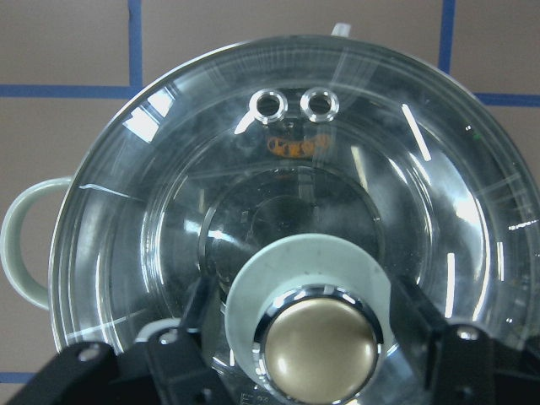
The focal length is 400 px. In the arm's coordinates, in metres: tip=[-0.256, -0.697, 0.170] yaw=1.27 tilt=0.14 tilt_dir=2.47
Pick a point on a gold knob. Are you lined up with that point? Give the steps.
Gold knob: at (319, 340)
Spot straight below the gripper: (305, 296)
Error right in the picture ≈ 0.002 m
Error up in the picture ≈ -0.006 m
Picture right, in the arm's axes = (cos(yaw), sin(yaw)) = (cos(1.27), sin(1.27)) = (0.296, 0.955)
Picture up, in the arm's axes = (-sin(yaw), cos(yaw)) = (-0.955, 0.296)
Move = error right × picture right + error up × picture up = 0.002 × (0.296, 0.955) + (-0.006) × (-0.955, 0.296) = (0.006, 0.000) m
Goal = tip + move = (-0.256, -0.697) + (0.006, 0.000) = (-0.250, -0.697) m
Distance to move = √(0.006² + 0.000²) = 0.006 m
Lined up (within 0.02 m)? 0.006 < 0.02, so yes
